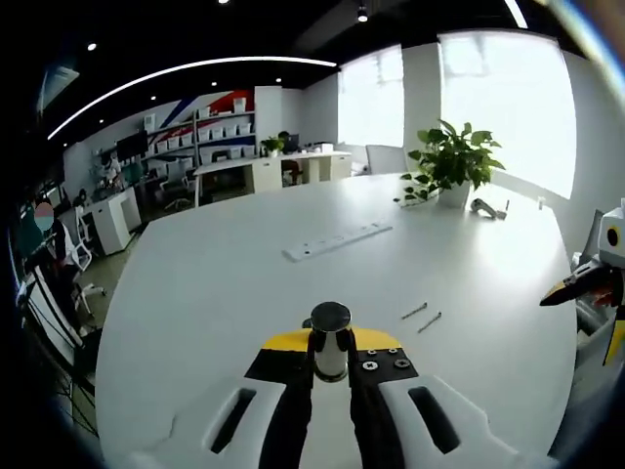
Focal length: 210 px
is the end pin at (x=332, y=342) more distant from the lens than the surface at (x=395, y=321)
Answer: No.
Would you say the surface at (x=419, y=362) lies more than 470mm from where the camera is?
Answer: No.
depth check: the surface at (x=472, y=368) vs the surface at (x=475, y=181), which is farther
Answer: The surface at (x=475, y=181).
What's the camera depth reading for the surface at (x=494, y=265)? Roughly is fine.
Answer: About 369mm.
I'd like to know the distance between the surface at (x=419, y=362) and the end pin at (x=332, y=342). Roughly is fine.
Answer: About 184mm.
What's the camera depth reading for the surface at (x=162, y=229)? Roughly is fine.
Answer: About 582mm.
